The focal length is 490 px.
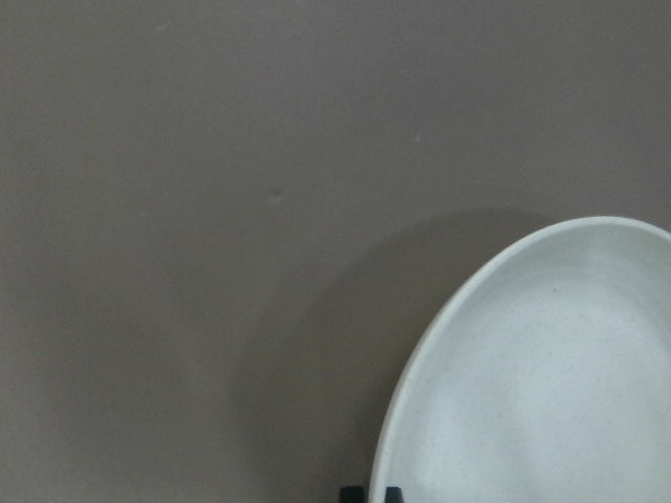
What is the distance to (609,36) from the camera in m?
0.219

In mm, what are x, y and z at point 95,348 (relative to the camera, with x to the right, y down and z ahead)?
(-71, 28, 144)

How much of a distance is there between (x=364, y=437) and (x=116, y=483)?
8.0 centimetres

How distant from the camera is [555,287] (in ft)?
0.621

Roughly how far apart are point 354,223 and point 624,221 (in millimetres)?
101

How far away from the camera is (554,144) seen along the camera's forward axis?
0.205m

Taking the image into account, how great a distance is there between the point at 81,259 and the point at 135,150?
0.036 metres

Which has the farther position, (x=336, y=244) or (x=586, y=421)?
(x=586, y=421)

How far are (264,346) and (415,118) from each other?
0.099 m

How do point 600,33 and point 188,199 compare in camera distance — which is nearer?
point 188,199

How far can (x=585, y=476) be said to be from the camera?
191 millimetres

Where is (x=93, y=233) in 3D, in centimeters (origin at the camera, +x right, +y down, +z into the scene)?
(-7.2, -0.6, 14.4)

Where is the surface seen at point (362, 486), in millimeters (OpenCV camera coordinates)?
(9, 79, 166)

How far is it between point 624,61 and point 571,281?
0.362 ft

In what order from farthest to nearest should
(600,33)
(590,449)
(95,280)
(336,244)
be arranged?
(600,33), (590,449), (336,244), (95,280)

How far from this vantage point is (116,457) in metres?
0.146

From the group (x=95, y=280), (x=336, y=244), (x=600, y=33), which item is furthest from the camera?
(x=600, y=33)

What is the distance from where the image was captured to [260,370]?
160 mm

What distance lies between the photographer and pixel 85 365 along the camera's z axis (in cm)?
14.3

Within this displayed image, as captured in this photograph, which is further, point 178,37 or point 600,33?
point 600,33

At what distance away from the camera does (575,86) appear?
0.690 ft

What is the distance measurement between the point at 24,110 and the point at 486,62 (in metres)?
0.164

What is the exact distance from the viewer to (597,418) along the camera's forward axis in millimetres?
195
